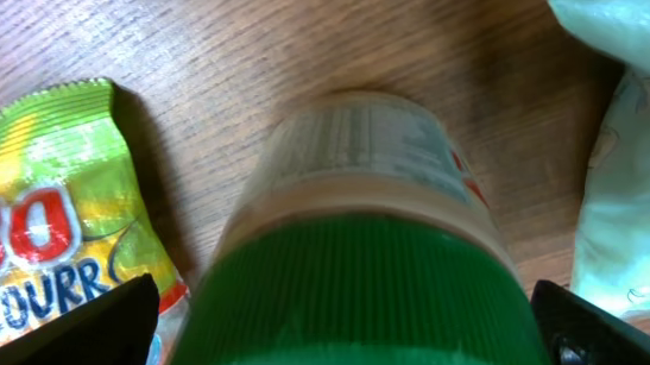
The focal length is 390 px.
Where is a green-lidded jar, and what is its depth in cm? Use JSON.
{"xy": [355, 289], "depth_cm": 5.6}
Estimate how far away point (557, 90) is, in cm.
11.4
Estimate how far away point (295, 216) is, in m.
0.069
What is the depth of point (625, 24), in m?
0.071
